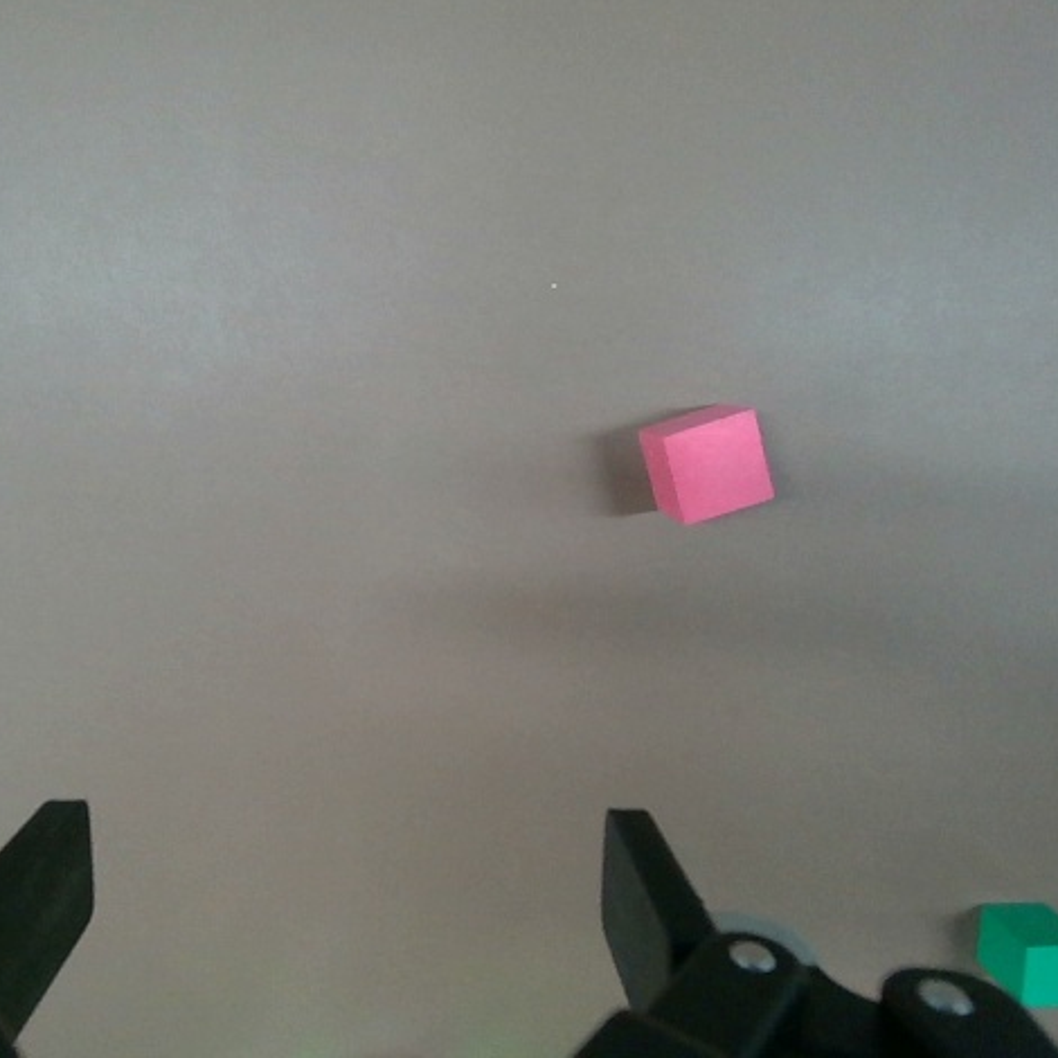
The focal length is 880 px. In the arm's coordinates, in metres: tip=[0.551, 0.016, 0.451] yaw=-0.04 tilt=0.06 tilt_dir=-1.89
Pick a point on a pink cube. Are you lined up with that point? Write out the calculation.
Pink cube: at (707, 471)
Going straight down, the gripper lands at: (399, 523)
Error right in the image ≈ 0.196 m
Error up in the image ≈ 0.038 m
Image right, in the arm's axes = (cos(yaw), sin(yaw)) = (cos(-0.04), sin(-0.04)) = (0.999, -0.040)
Image up, in the arm's axes = (-sin(yaw), cos(yaw)) = (0.040, 0.999)
Move = error right × image right + error up × image up = 0.196 × (0.999, -0.040) + 0.038 × (0.040, 0.999) = (0.197, 0.030) m
Goal = tip + move = (0.551, 0.016) + (0.197, 0.030) = (0.748, 0.046) m
Distance to move = √(0.197² + 0.030²) = 0.199 m
Lined up (within 0.02 m)? 0.199 ≥ 0.02, so no
